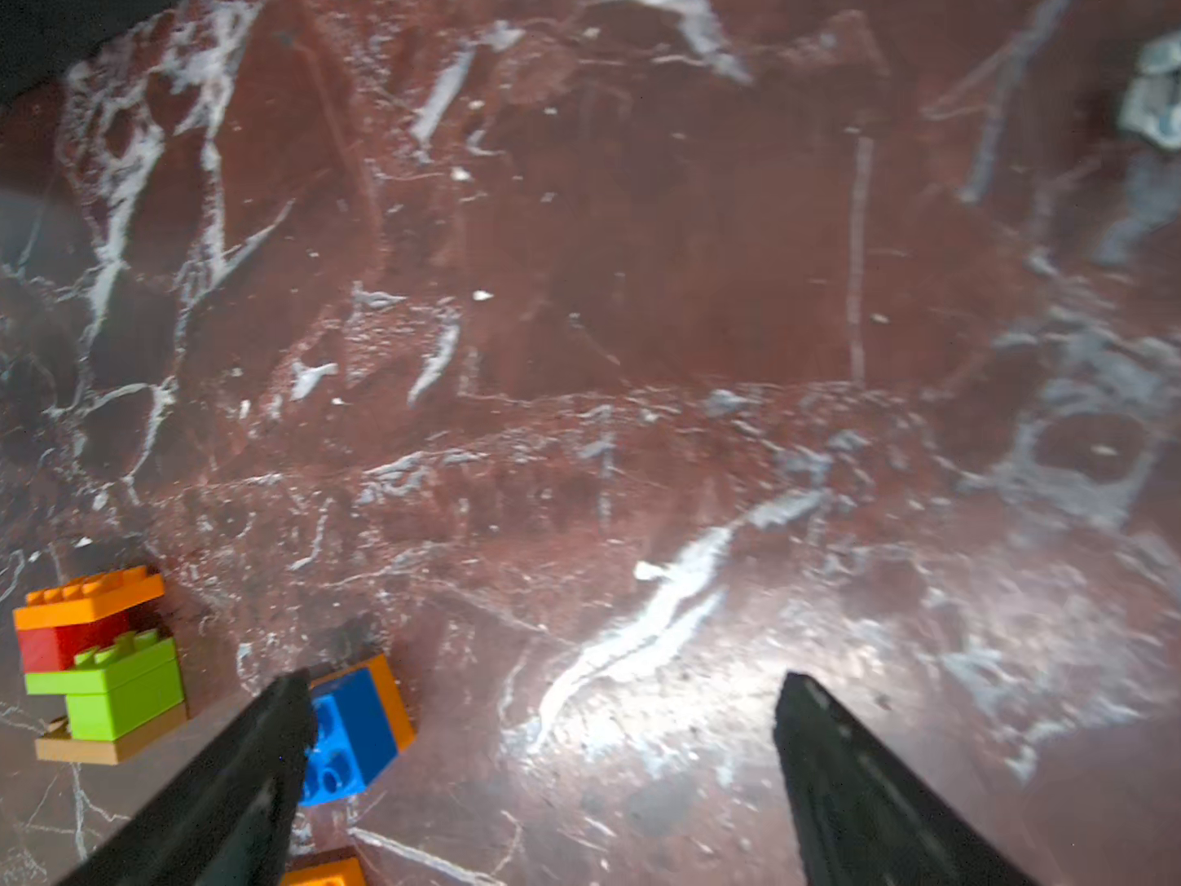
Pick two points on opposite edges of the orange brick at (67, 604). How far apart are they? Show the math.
Real size: about 7.0 cm
Opposite edges: (14, 618), (162, 581)
Size in the image = sqrt((162 - 14)^2 + (618 - 581)^2) = 153 px
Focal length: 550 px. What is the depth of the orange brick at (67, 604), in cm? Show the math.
Distance from the camera = focal length * real size / size in the image = 550 * 7.0 / 153 = 25.2 cm
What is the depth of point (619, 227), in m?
0.171
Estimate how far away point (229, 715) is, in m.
0.252
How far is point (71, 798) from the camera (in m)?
0.309
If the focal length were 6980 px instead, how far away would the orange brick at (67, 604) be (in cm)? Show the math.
Distance from the camera = focal length * real size / size in the image = 6980 * 7.0 / 153 = 319.3 cm
